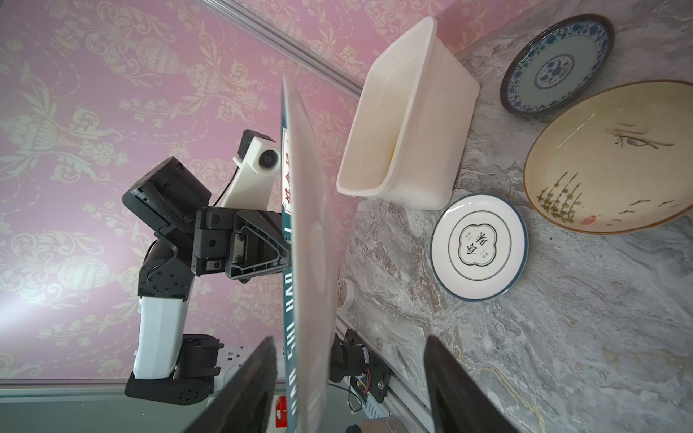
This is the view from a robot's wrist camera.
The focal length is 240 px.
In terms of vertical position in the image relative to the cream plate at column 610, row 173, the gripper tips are further down.
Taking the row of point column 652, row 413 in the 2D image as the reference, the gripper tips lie above it.
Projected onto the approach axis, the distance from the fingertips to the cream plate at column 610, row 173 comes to 23.4 cm.
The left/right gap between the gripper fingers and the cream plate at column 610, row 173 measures 33.0 cm to the right.
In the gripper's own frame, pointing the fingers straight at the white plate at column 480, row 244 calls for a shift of 23.4 cm to the right and 15.1 cm down.
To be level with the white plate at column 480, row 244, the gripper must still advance 30.1 cm.
